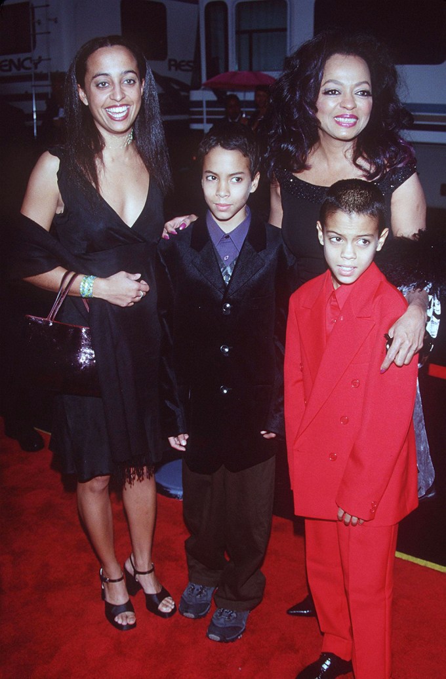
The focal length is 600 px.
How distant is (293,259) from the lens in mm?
2043

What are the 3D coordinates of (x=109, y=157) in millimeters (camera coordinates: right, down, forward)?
(-385, -619, 2027)

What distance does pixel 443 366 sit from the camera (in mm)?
2436

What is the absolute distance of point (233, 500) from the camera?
217 cm

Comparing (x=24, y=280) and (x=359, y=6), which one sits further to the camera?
(x=359, y=6)

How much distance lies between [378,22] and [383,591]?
20.3 feet

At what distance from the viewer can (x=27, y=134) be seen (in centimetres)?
804

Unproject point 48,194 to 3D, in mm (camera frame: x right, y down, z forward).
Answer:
(-559, -463, 1905)

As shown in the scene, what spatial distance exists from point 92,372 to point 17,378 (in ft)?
0.93

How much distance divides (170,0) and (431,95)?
17.6 ft

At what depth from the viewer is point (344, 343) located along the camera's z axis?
1.64 metres

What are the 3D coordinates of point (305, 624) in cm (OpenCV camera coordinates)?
(32, 109, 227)

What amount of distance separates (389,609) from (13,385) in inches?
63.6

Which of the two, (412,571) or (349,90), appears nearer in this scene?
(349,90)

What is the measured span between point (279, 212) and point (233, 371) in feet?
2.23

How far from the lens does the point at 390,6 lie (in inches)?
241

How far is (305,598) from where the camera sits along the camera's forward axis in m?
2.34

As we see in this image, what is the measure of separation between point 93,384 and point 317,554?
93 cm

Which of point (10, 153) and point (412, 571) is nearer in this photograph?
point (412, 571)

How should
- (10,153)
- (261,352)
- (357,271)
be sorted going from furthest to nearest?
1. (10,153)
2. (261,352)
3. (357,271)

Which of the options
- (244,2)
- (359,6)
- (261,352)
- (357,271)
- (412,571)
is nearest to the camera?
(357,271)

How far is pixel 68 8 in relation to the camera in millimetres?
8422

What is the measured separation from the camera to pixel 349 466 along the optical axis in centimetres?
168
